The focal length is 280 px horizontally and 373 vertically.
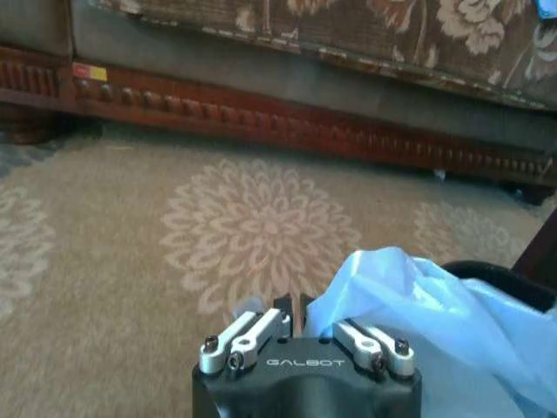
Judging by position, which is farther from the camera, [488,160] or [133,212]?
[488,160]

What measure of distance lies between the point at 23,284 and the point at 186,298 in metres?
0.231

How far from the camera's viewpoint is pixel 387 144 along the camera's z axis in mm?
771

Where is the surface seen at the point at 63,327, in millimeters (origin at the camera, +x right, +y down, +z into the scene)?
(-304, 122, 389)

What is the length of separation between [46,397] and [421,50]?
75.3 cm

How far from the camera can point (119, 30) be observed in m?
0.537

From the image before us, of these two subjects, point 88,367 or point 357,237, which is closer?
point 88,367

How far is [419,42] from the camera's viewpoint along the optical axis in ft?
1.907

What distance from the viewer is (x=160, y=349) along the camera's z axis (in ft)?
1.317

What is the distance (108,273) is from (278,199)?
37.3 centimetres

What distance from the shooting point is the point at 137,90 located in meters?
0.579

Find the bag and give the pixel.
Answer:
[435,321]

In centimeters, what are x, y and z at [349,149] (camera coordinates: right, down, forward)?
(17.7, -12.2, 75.0)

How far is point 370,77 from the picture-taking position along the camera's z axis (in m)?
0.686

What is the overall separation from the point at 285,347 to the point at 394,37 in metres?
0.574

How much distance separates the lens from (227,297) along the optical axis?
482mm

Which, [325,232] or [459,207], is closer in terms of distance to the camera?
[325,232]

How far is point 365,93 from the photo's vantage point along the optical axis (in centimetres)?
70.3
